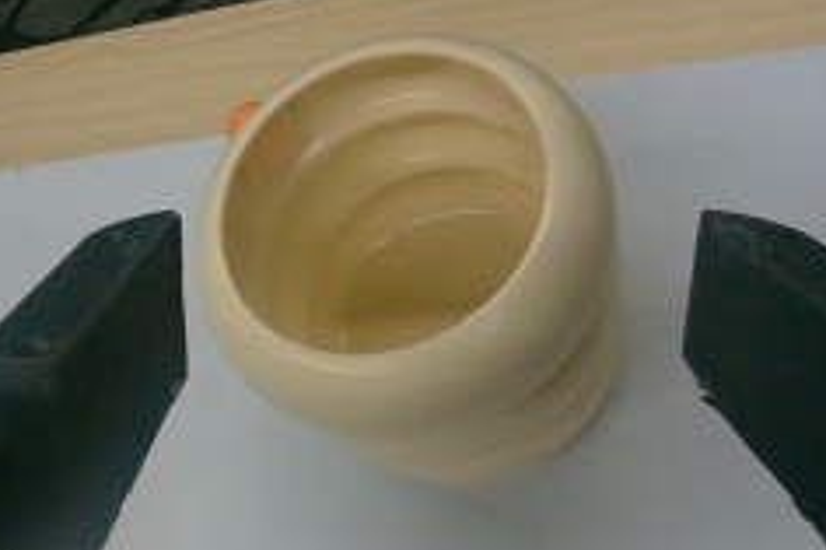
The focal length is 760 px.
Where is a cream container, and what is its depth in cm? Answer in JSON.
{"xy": [411, 215], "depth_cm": 25.2}
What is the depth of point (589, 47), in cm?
31.9
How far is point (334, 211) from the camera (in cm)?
23.2
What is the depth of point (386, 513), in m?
0.238
